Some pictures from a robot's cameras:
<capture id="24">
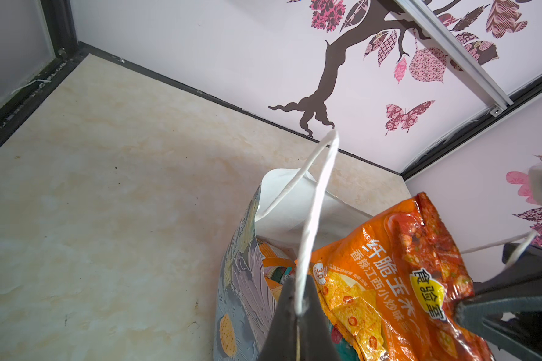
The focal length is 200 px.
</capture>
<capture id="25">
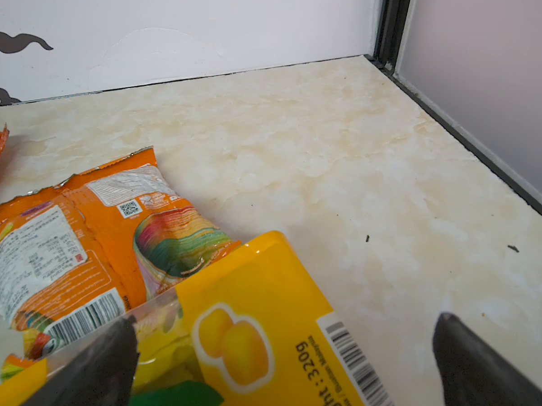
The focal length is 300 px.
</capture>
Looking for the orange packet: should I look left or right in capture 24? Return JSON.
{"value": "right"}

